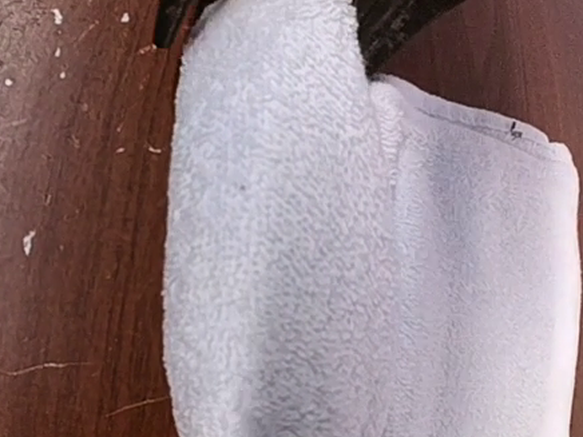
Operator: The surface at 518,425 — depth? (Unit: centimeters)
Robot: 14.5
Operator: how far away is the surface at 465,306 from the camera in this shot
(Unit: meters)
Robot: 0.144
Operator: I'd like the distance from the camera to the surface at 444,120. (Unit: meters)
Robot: 0.155
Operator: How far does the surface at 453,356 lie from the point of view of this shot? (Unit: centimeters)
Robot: 13.9
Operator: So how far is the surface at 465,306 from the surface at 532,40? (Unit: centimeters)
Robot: 14.4
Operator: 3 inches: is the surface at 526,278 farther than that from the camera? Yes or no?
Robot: yes
